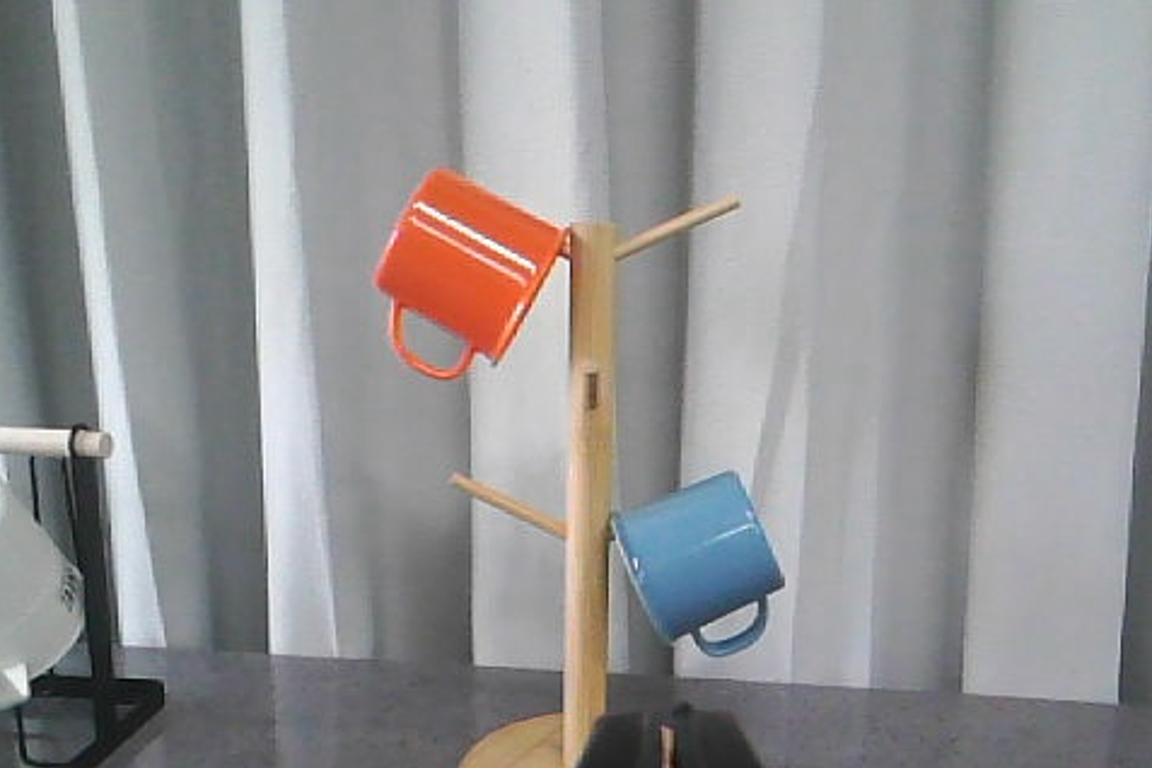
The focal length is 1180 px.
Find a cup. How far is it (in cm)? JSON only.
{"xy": [699, 556], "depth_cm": 56.3}
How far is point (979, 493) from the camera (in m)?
0.718
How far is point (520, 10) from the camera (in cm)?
65.7
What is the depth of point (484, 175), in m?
0.695
